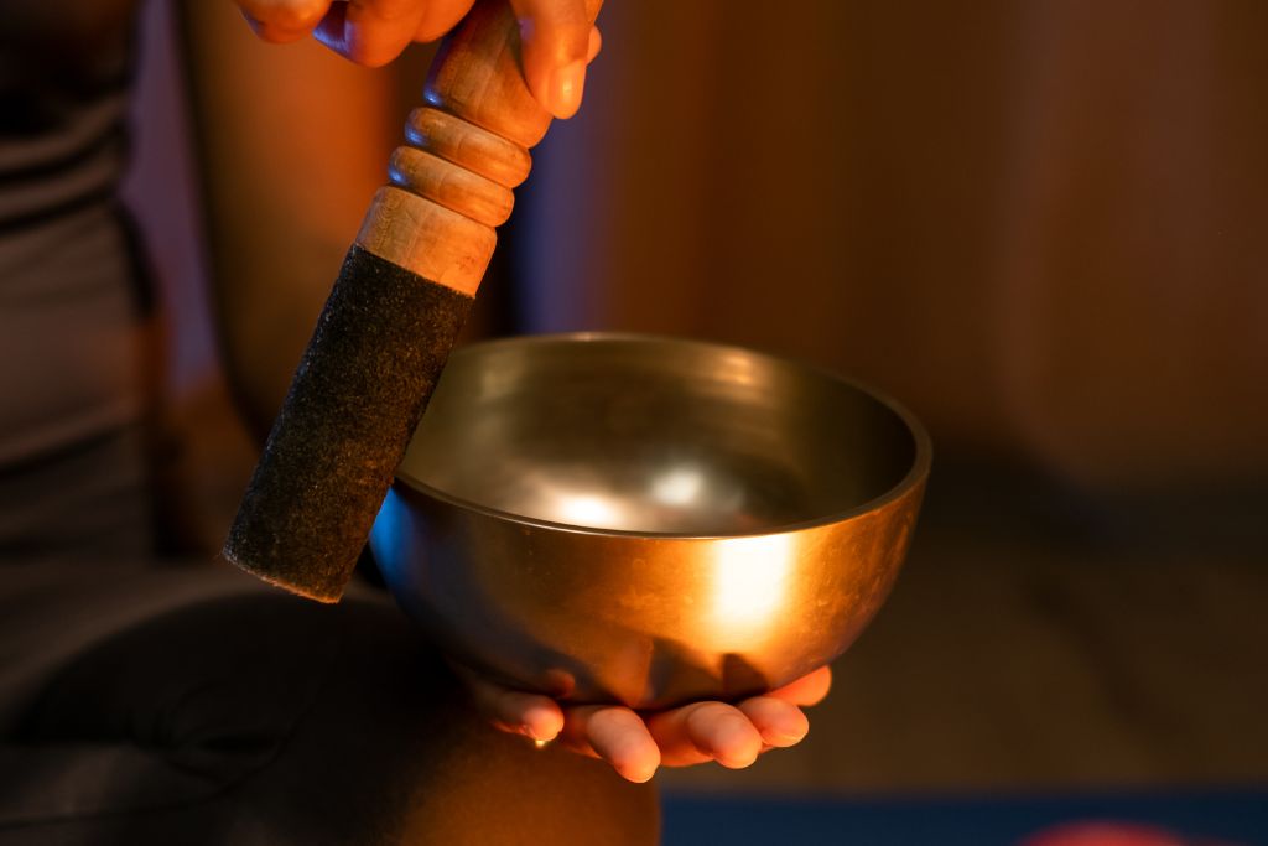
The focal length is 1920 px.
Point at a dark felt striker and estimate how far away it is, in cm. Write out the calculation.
Pixel: (344, 424)
Edge pixels: (277, 584), (410, 271)
Apparent size = √((410 - 277)² + (584 - 271)²) = 340 px
Actual size ≈ 8.4 cm
Depth = focal length × actual size / apparent size = 1920 × 8.4 / 340 = 47.4 cm
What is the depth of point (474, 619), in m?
0.49
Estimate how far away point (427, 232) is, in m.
0.47
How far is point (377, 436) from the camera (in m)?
0.48
